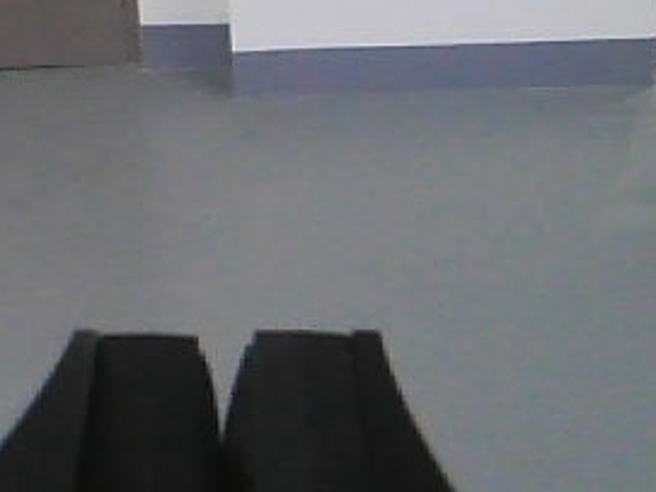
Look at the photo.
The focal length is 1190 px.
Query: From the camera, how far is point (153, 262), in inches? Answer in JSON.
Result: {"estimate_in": 79}
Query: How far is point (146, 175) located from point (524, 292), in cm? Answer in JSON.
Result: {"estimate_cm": 80}
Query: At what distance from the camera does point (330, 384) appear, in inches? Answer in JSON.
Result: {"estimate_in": 5}
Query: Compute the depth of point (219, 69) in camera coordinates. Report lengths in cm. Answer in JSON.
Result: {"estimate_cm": 285}
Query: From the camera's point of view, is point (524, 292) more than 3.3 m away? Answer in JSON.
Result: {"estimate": false}
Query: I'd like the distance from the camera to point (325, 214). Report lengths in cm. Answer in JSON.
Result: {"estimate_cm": 217}
